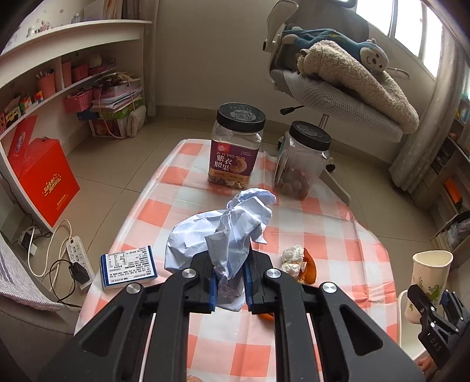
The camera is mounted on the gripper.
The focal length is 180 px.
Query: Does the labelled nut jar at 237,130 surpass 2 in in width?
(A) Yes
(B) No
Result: (A) Yes
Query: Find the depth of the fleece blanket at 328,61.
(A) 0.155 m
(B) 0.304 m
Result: (B) 0.304 m
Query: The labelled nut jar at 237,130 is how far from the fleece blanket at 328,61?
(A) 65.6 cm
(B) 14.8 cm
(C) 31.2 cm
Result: (C) 31.2 cm
